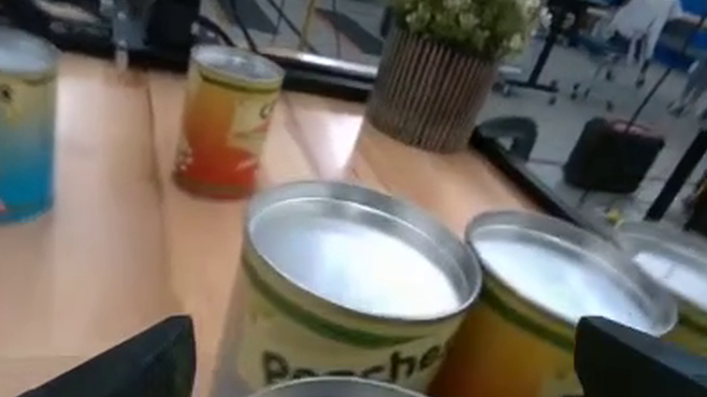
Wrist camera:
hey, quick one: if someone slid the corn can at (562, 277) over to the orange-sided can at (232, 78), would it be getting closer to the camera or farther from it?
farther
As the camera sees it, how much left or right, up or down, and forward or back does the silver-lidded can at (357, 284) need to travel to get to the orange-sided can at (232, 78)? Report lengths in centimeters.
7.7 centimeters to the left, then 12.0 centimeters up, then 24.4 centimeters forward
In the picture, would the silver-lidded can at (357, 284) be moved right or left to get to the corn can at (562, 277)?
right
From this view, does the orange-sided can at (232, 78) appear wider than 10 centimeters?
no
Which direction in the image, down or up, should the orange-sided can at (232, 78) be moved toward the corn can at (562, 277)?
down
